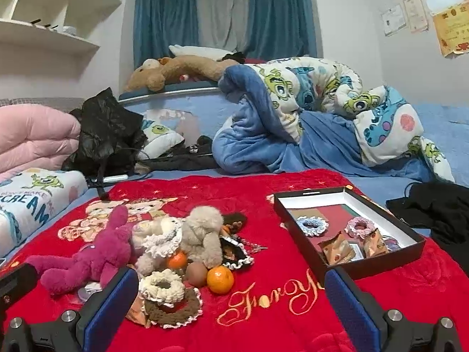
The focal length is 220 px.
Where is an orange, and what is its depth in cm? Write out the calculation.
Pixel: (221, 278)
Endpoints: (220, 265), (220, 294)
Apparent span = 294 - 265 = 29 px
Physical span ≈ 3.8 cm
Depth = focal length · physical span / apparent span = 220 · 3.8 / 29 = 28.8 cm
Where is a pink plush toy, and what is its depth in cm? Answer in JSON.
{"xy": [97, 262], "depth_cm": 27.0}
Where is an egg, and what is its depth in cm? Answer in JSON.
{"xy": [196, 273], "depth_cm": 29.1}
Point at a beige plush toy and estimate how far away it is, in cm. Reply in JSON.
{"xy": [153, 78], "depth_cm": 121.2}
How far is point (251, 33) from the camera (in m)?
1.598
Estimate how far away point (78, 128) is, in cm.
99.7
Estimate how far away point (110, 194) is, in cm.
72.8
